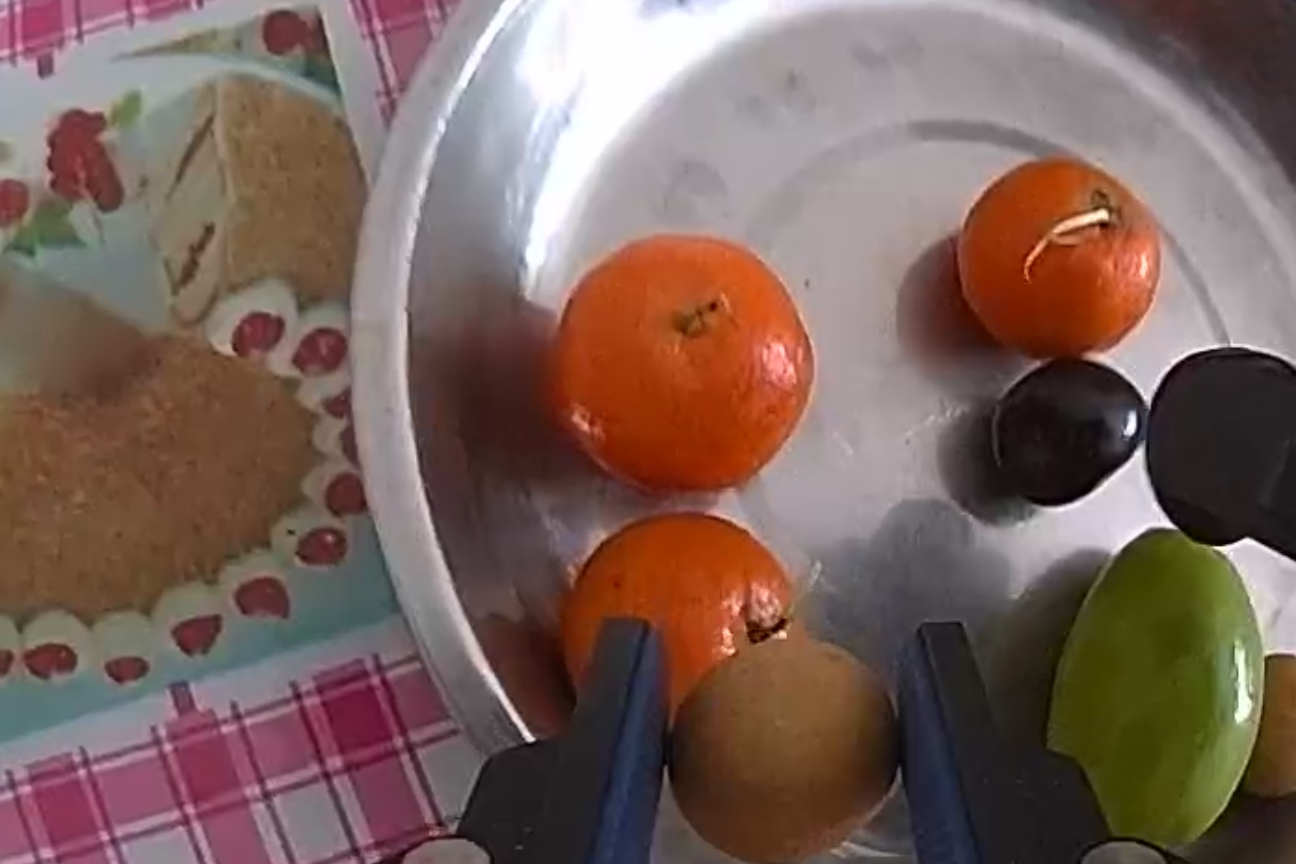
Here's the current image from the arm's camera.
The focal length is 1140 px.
1. For my lab report, what is the width of the round brown fruit at (783, 755) (millimetres)? Answer in JSON.
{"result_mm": 25}
2. Which is farther away in this picture, the steel bowl or the small brown fruit at (1291, 727)? Answer in JSON.
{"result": "steel bowl"}
3. Which one is deeper in the image, the green mango or the round brown fruit at (783, 755)? Answer in JSON.
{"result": "green mango"}
